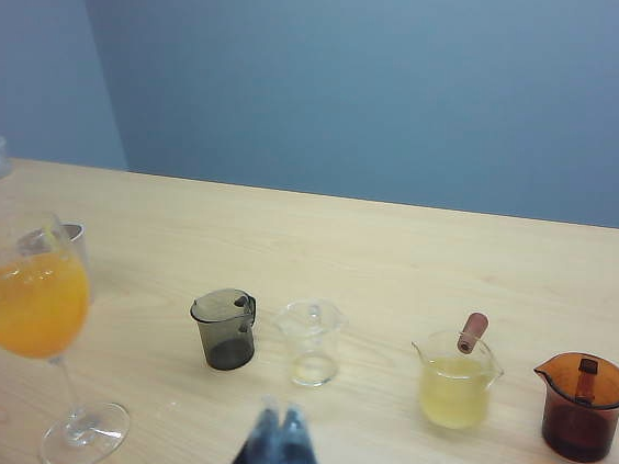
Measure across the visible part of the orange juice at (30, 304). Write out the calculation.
Real span ≈ 7.2 cm
Edges: (30, 257), (30, 357)
Apparent span = 357 − 257 = 100 px
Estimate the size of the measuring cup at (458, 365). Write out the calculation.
Real span ≈ 7.8 cm
Edges: (455, 332), (466, 427)
Apparent span = √((466 − 455)² + (427 − 332)²) = 96 px
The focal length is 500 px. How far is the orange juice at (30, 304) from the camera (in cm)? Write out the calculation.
Depth = focal length × real span ÷ apparent span = 500 × 7.2 ÷ 100 = 36.0 cm
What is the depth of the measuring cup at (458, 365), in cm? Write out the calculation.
Depth = focal length × real span ÷ apparent span = 500 × 7.8 ÷ 96 = 40.6 cm
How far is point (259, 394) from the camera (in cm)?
46.6
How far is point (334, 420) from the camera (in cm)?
43.1
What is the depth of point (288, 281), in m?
0.643
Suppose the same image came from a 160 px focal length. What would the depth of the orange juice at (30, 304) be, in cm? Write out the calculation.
Depth = focal length × real span ÷ apparent span = 160 × 7.2 ÷ 100 = 11.5 cm
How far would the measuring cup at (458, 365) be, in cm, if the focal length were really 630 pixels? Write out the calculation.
Depth = focal length × real span ÷ apparent span = 630 × 7.8 ÷ 96 = 51.2 cm
